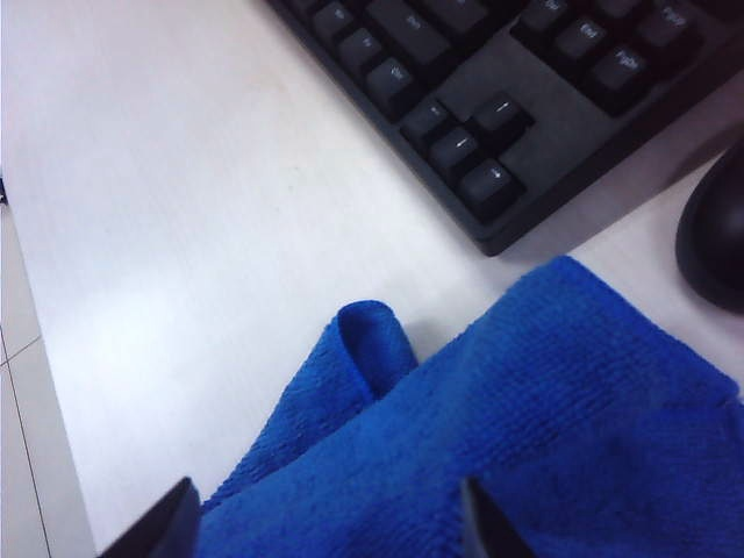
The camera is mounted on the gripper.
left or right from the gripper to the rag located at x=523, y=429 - Right.
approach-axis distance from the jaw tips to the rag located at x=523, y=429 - 0.8in.
